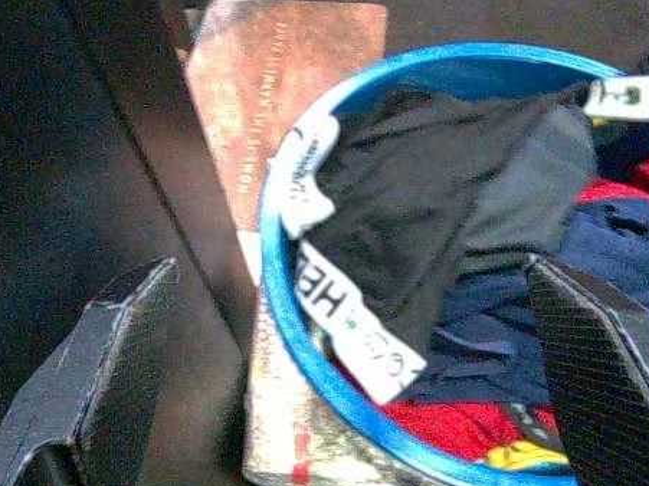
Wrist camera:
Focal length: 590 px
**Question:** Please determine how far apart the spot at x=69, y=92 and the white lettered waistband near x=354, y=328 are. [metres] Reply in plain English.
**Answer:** Measured point to point, the spot at x=69, y=92 and the white lettered waistband near x=354, y=328 are 0.205 metres apart.

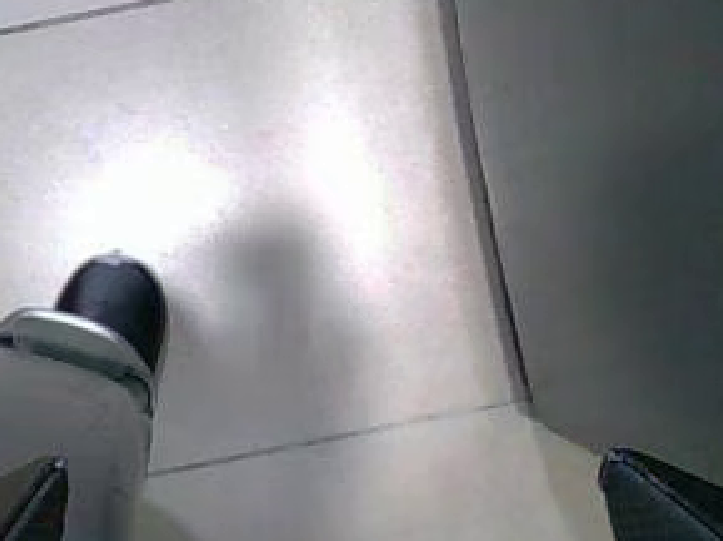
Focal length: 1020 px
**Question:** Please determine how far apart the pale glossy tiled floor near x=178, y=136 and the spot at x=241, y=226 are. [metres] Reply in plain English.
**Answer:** Measured point to point, the pale glossy tiled floor near x=178, y=136 and the spot at x=241, y=226 are 0.067 metres apart.

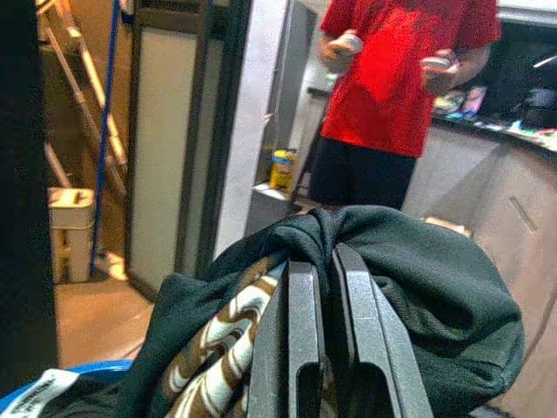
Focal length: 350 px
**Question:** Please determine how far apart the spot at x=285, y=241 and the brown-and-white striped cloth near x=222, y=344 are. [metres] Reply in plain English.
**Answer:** Measured point to point, the spot at x=285, y=241 and the brown-and-white striped cloth near x=222, y=344 are 0.035 metres apart.

